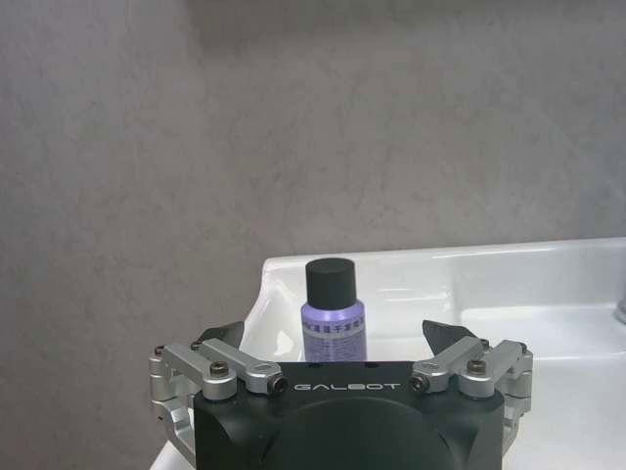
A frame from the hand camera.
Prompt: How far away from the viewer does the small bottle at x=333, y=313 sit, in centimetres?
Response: 24.3 cm

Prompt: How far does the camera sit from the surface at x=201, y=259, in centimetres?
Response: 49.0 cm

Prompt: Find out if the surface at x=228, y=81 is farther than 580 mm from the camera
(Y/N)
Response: N

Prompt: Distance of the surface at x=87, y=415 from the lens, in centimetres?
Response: 58.5 cm

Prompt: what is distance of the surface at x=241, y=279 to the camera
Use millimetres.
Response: 491 mm

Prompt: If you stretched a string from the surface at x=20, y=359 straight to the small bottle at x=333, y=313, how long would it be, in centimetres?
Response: 57.3 cm

